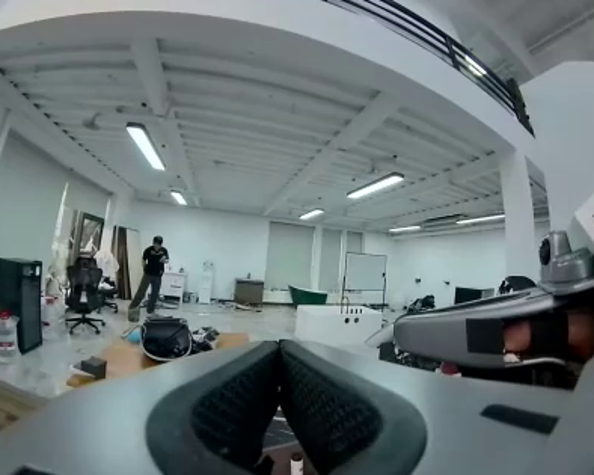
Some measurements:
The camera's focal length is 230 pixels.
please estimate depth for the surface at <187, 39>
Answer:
3 ft
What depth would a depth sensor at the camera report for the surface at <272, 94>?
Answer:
6 ft
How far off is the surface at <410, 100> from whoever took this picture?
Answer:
5 ft
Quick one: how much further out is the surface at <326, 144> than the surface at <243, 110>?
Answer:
2 ft
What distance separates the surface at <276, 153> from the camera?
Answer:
11 ft
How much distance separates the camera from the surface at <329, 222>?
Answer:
19 ft
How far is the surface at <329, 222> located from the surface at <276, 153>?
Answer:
10 ft
